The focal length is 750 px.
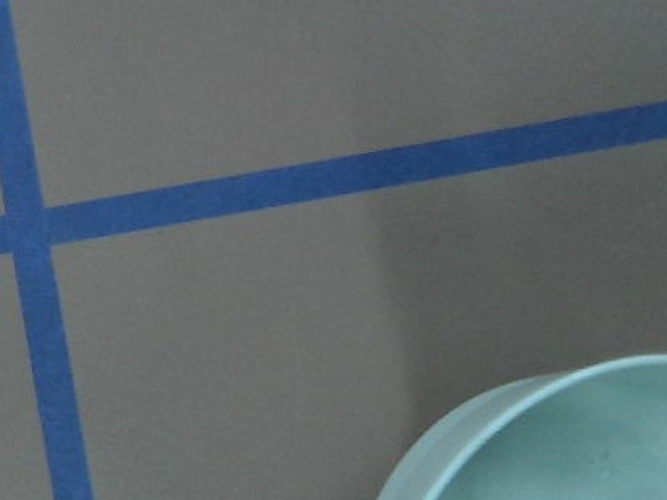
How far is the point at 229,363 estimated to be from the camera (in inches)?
7.85

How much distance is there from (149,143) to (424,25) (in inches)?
3.18

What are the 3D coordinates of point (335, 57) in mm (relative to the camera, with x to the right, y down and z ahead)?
(1, -52, 203)

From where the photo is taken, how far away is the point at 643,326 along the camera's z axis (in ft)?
0.689

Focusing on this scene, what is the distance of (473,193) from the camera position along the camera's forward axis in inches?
8.12

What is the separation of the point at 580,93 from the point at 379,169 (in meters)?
0.060

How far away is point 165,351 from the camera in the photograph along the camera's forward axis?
0.198m

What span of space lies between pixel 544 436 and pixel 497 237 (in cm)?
5.4

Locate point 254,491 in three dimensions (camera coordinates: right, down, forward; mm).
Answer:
(-21, 63, 198)

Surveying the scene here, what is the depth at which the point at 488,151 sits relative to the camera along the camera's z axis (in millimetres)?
207

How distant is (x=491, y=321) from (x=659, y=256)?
5.1 centimetres

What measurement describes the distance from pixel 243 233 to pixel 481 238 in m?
0.064

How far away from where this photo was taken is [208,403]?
0.199 metres

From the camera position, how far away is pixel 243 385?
0.655ft

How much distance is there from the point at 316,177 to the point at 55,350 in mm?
83

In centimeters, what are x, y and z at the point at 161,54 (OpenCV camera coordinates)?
(-4.6, -5.2, 19.8)

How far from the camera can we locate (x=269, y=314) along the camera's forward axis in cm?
20.1

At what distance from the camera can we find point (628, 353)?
0.210 m
